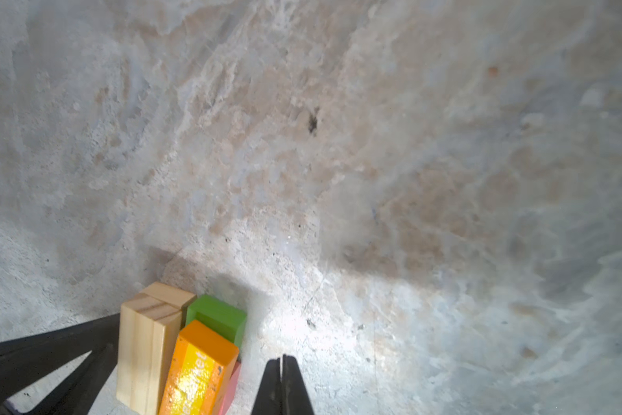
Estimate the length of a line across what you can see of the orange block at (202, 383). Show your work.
Physical span ≈ 3.0 cm
Edges: (168, 372), (225, 391)
Apparent span = √((225 - 168)² + (391 - 372)²) = 60 px
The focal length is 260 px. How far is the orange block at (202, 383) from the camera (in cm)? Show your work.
Distance from the camera = focal length × physical span / apparent span = 260 × 3.0 / 60 = 13.0 cm
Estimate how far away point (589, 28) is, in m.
0.085
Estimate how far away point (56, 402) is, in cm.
14.3
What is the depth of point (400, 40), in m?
0.102
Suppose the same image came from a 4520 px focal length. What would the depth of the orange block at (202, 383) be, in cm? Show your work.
Distance from the camera = focal length × physical span / apparent span = 4520 × 3.0 / 60 = 226.0 cm
